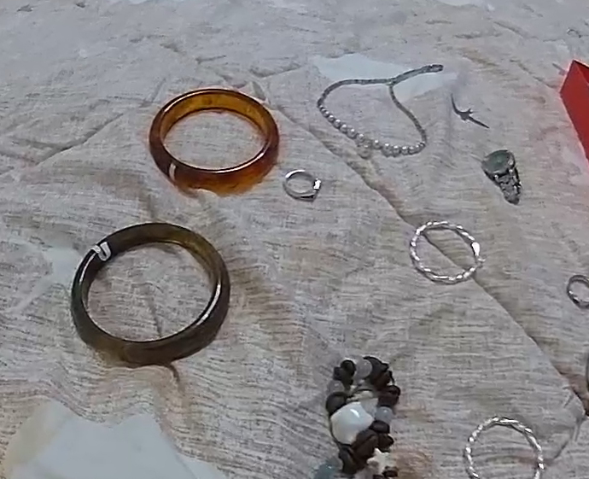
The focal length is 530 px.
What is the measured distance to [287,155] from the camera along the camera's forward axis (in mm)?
308

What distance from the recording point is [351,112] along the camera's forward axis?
347 mm

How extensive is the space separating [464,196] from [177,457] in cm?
22.2

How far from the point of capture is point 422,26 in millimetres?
510

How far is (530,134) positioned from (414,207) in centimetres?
15.6

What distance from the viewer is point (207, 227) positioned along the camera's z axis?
0.266 meters

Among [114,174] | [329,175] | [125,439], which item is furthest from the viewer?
[329,175]

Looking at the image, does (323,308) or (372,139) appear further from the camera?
(372,139)

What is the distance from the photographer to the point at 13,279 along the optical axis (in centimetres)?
22.9

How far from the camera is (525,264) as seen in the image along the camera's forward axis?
0.281 metres

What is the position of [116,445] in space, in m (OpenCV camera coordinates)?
(-0.065, 0.076, 0.176)

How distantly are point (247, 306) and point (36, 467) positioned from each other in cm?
11.7

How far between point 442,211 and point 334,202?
2.50 inches

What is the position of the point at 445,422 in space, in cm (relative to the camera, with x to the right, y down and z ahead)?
(6.9, 7.7, 21.6)

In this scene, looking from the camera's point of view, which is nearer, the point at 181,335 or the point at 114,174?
the point at 181,335

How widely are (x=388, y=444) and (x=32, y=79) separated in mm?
333

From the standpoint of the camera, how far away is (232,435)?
193 millimetres

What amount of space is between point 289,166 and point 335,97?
0.086 metres

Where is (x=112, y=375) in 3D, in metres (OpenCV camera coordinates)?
(-0.076, 0.056, 0.206)

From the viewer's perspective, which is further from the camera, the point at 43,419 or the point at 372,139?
the point at 372,139

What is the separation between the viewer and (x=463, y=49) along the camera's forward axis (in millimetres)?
470

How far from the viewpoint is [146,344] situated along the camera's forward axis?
21.5 centimetres

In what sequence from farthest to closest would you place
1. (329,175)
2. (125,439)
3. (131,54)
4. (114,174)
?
(131,54) → (329,175) → (114,174) → (125,439)
